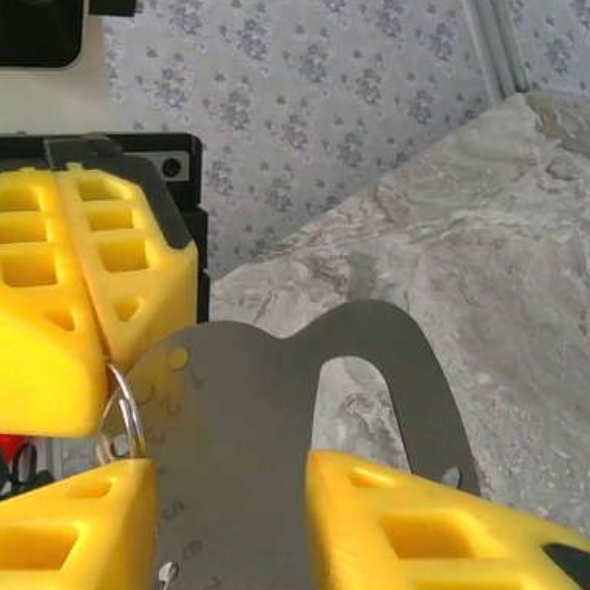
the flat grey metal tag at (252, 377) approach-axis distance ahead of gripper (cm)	2.6
